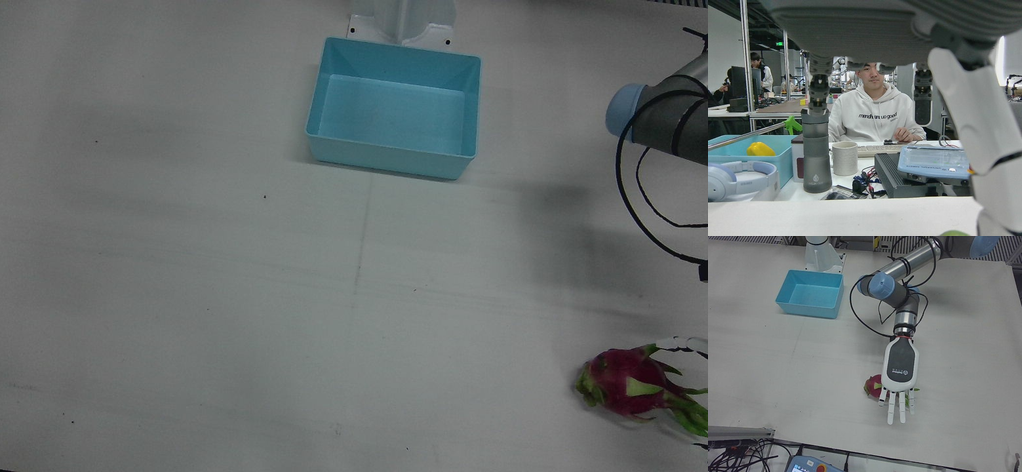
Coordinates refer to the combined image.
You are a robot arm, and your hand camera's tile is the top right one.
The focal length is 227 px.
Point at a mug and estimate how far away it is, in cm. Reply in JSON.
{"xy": [844, 158], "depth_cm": 71.8}
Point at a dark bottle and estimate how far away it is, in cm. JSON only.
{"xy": [816, 152], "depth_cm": 60.6}
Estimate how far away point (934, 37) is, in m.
0.080
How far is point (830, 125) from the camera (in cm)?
138.6
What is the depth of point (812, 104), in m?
0.194
